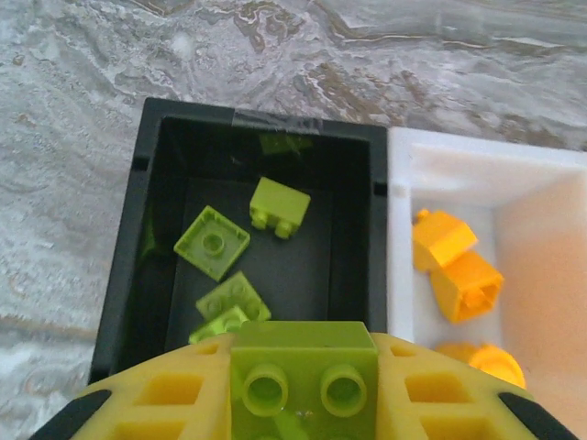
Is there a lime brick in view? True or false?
True.
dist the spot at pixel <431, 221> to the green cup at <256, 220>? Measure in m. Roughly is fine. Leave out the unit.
Not visible.
